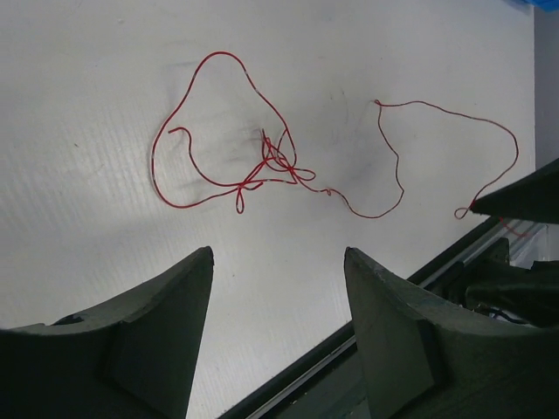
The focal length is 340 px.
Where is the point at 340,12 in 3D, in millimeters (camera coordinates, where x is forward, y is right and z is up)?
(316, 54, 188)

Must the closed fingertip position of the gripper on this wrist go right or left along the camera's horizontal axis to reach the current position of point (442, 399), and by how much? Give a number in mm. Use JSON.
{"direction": "right", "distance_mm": 32}

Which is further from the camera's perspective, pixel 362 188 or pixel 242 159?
pixel 362 188

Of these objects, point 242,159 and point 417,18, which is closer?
point 242,159

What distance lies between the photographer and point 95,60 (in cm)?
20.5

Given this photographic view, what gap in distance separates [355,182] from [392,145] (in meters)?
0.071

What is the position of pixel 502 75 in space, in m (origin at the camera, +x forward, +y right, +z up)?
(0.521, 0.340, 0.215)

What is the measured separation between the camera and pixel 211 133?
25.5 cm

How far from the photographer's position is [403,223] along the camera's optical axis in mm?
409

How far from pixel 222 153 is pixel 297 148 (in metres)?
0.073

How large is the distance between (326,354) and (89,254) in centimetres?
24.9

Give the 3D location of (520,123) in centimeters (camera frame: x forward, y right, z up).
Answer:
(57.9, 40.8, 15.6)

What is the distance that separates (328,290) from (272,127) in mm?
169

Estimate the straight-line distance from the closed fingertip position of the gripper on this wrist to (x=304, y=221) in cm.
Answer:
17.0

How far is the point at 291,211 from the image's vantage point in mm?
307

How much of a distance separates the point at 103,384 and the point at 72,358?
1.4 centimetres

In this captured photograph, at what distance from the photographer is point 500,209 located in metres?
0.292

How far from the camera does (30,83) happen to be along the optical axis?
0.618 ft

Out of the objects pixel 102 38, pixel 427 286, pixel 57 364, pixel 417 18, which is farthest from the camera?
pixel 427 286

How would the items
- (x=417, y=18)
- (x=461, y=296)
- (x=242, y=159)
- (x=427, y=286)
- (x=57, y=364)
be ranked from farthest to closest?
(x=461, y=296) → (x=427, y=286) → (x=417, y=18) → (x=242, y=159) → (x=57, y=364)

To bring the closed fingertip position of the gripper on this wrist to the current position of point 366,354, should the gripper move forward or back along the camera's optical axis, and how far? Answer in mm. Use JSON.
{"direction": "back", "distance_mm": 38}

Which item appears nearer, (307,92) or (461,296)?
(307,92)

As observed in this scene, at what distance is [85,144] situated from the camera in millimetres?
207

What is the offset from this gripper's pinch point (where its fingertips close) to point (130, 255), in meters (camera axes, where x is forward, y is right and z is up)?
(0.080, -0.100, -0.010)

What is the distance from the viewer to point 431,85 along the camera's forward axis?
414 millimetres

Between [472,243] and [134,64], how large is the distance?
509mm

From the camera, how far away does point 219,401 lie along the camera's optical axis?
0.928 ft
